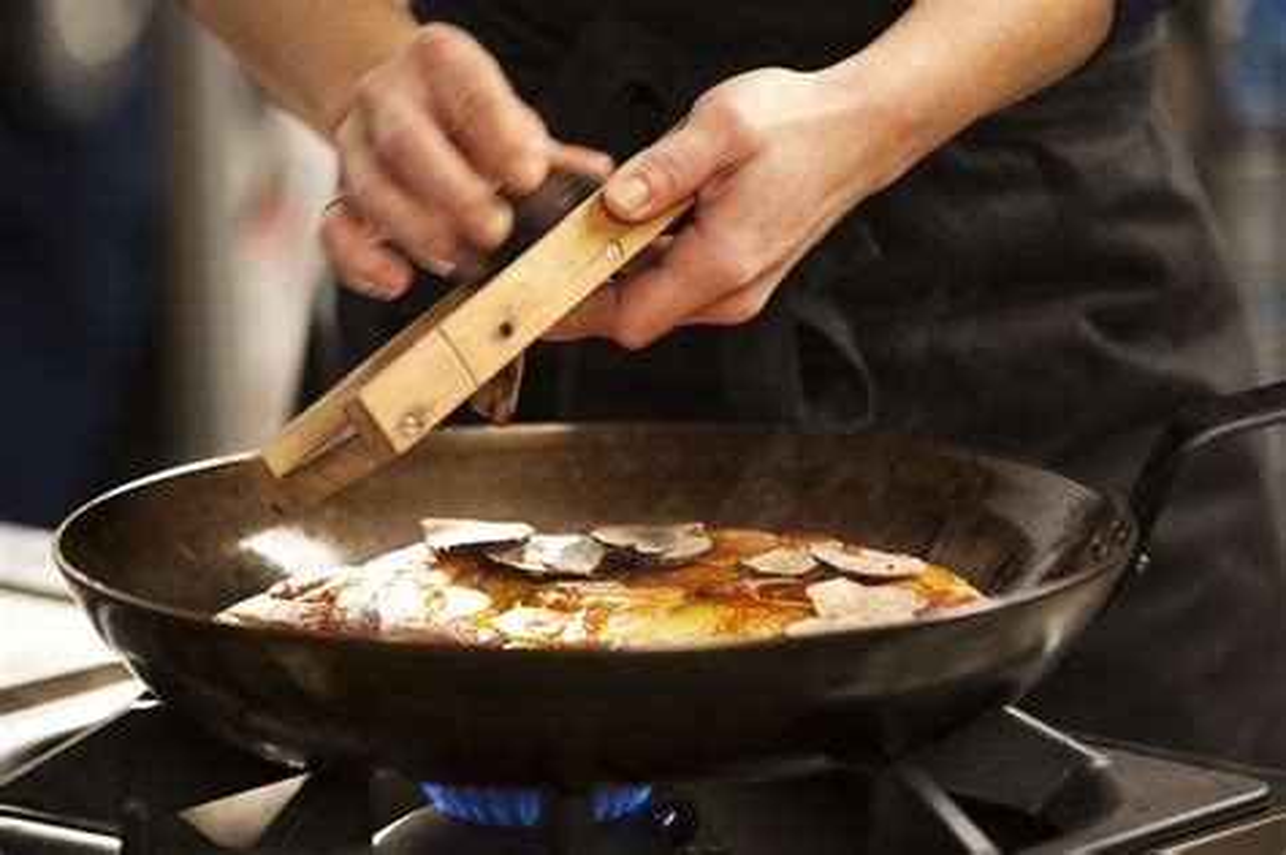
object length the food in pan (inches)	8.5
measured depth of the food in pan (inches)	38.0
